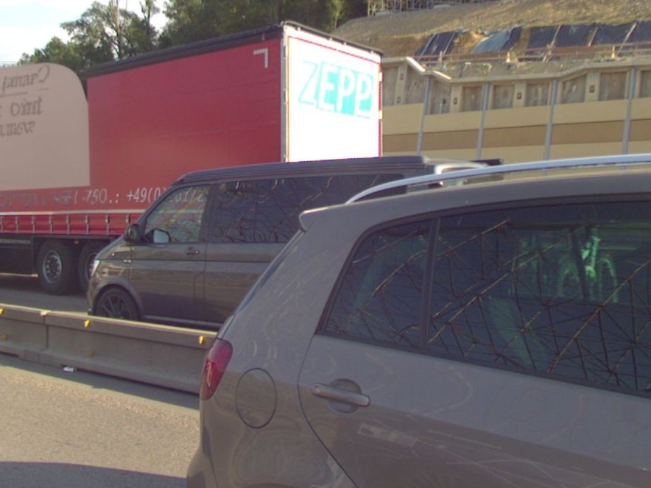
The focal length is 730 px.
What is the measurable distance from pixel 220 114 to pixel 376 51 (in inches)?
110

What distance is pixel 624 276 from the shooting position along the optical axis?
2.62 meters

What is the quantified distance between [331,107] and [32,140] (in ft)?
20.4

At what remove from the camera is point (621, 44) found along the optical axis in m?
60.6

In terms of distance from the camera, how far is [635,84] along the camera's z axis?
51.1 meters

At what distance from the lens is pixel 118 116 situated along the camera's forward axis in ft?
39.0

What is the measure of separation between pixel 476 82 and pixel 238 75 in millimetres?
48865

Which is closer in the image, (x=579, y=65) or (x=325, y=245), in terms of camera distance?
(x=325, y=245)

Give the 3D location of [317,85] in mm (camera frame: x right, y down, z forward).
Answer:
(-133, -2195, 10435)

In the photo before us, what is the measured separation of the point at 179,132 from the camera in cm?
1107

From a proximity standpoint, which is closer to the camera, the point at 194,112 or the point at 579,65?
the point at 194,112

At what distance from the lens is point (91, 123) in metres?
12.3

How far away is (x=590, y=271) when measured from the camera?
2.59 m

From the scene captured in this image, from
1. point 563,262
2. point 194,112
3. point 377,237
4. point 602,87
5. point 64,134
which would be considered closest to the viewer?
point 377,237

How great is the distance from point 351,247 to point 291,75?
8.33m

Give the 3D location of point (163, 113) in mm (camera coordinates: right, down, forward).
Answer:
(-2551, -1995, 11279)

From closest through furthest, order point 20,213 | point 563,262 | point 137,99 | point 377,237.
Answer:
point 377,237, point 563,262, point 137,99, point 20,213

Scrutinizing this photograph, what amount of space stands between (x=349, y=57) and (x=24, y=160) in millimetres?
6693

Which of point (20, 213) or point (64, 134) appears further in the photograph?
point (20, 213)

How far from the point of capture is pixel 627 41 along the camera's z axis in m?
60.4

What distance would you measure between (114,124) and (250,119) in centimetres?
302

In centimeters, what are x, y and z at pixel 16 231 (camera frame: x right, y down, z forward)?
(-599, -23, 1365)

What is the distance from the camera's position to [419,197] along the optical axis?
2135 mm
